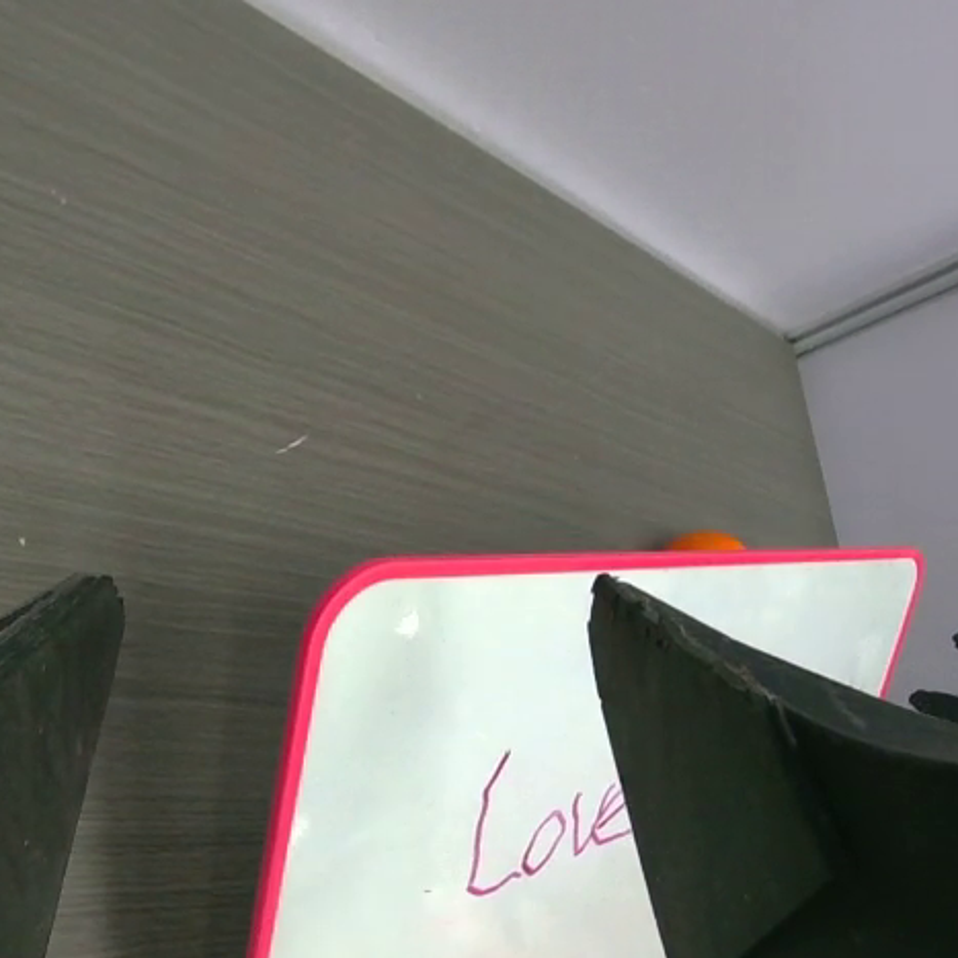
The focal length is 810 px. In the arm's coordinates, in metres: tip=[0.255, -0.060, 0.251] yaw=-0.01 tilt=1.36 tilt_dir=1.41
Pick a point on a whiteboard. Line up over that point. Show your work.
Whiteboard: pixel (454, 846)
Spot straight below the gripper: (19, 742)
Error right in the picture ≈ 0.122 m
Error up in the picture ≈ -0.039 m
Picture right, in the arm's axes = (cos(yaw), sin(yaw)) = (cos(-0.01), sin(-0.01)) = (1.000, -0.010)
Picture up, in the arm's axes = (-sin(yaw), cos(yaw)) = (0.010, 1.000)
Move = error right · picture right + error up · picture up = 0.122 · (1.000, -0.010) + (-0.039) · (0.010, 1.000) = (0.122, -0.040) m
New position = tip + move = (0.255, -0.060) + (0.122, -0.040) = (0.377, -0.100) m
Length of the move = √(0.122² + (-0.040)²) = 0.128 m
Lined up before the move (within 0.02 m)? 0.128 ≥ 0.02, so no
